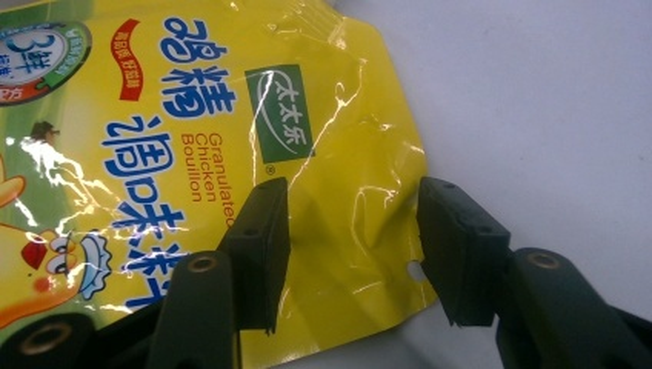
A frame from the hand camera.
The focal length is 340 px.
Give me the direct distance from pixel x=640, y=242 to pixel x=311, y=189. I need it in cm. Say it as you would aloud.
Answer: Ten centimetres.
20 centimetres — is pixel x=651, y=200 closer than that to the camera?
Answer: Yes.
Pixel x=300, y=271 — depth (cm)? Say it as you would aloud.
Answer: Ten centimetres.
